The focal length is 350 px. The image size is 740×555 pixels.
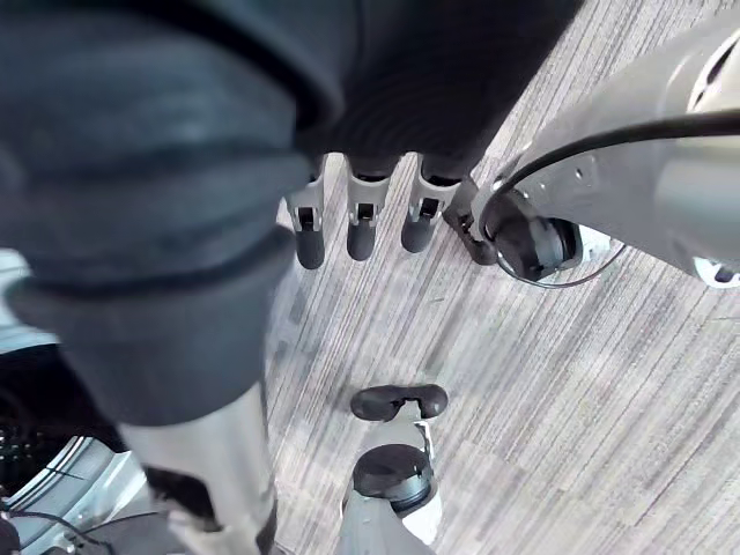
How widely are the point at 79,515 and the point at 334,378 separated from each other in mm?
438

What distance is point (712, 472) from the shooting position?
0.553 m

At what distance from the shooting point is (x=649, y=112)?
4.71 inches

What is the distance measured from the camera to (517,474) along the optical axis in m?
0.645

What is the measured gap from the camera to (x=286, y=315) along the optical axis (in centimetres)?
73.8

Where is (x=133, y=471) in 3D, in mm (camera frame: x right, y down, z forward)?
(-351, 279, 538)

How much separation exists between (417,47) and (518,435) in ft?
2.341

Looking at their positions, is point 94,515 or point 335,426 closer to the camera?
point 94,515

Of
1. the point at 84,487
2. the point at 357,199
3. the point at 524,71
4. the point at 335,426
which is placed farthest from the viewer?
the point at 335,426

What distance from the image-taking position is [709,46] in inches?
4.04

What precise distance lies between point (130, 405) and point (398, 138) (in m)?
0.068

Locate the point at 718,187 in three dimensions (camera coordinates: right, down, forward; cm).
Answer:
(10.4, -3.0, 9.9)

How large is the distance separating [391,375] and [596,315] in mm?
372

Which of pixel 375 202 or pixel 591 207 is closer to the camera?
pixel 375 202

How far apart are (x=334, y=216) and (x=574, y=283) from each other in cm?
44.1

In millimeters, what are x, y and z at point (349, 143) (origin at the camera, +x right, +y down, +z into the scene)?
(-2, -31, 74)

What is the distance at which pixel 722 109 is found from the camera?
9.6 cm

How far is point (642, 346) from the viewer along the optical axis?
566mm

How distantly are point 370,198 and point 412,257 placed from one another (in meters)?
0.521

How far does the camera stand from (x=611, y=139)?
13.9cm

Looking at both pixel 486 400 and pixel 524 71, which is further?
pixel 486 400

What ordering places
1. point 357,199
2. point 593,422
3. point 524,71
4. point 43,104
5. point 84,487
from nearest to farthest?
point 43,104 < point 524,71 < point 357,199 < point 84,487 < point 593,422

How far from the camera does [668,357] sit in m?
0.556
